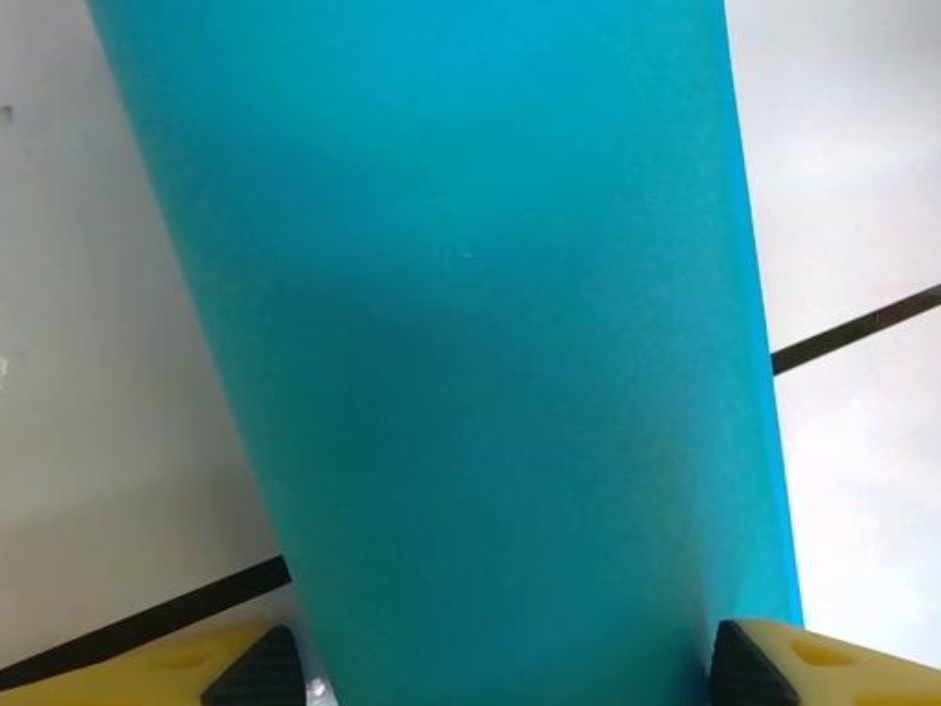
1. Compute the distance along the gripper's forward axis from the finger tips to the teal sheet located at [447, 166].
About 0.6cm.
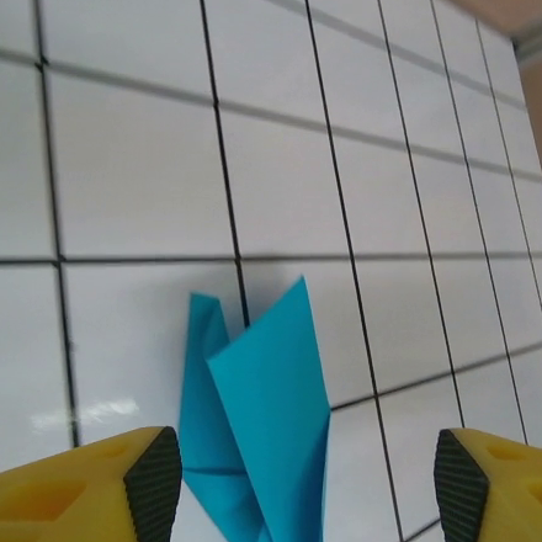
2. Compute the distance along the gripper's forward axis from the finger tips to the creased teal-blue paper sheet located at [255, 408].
About 11.0cm.
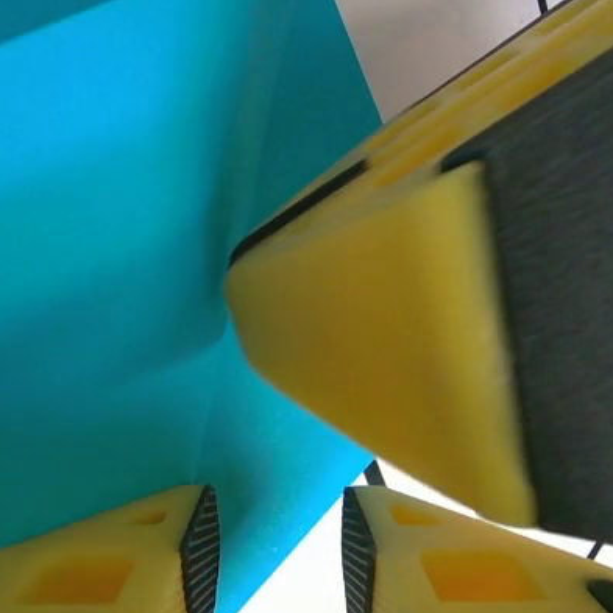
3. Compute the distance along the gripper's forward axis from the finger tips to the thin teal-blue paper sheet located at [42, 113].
About 1.3cm.
